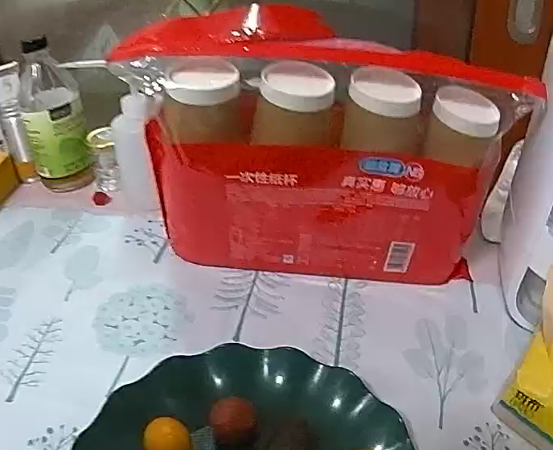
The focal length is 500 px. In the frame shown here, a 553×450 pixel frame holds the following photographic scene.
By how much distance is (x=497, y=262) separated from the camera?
0.510 m

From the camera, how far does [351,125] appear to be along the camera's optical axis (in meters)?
0.366

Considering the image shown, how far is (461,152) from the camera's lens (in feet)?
1.200

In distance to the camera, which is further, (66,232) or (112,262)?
(66,232)

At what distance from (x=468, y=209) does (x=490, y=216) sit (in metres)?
0.174

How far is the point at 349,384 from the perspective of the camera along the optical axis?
341 mm

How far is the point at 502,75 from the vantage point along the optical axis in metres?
0.348

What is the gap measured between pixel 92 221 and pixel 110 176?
0.214 feet

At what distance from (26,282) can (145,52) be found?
0.860 feet

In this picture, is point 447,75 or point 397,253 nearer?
point 447,75

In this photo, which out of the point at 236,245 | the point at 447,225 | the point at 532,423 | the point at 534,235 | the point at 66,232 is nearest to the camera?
the point at 532,423

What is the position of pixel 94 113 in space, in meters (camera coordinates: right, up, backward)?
(-0.210, 0.144, -0.560)

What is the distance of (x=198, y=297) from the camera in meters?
0.437

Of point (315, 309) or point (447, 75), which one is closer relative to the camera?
point (447, 75)

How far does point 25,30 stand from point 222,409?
0.564 metres

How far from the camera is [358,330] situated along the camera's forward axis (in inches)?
16.40

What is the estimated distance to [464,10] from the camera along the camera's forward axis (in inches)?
18.96

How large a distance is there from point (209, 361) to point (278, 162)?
159 millimetres

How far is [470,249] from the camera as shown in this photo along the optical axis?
522mm

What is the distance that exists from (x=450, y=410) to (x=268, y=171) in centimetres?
23.4

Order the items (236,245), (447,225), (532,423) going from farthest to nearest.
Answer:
(236,245)
(447,225)
(532,423)

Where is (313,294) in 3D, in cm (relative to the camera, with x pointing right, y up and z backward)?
(3.4, -6.2, -44.9)

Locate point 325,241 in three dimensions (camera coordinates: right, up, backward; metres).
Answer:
(0.043, -0.014, -0.431)
